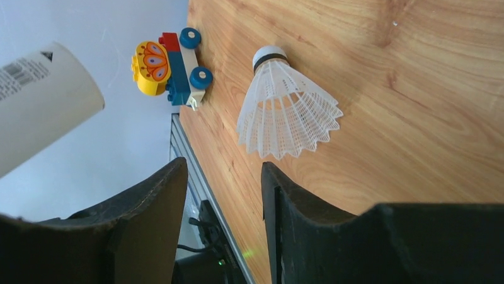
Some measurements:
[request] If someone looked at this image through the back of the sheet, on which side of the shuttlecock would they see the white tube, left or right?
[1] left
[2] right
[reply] 2
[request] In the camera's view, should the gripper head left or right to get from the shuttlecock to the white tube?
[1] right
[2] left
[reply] 2
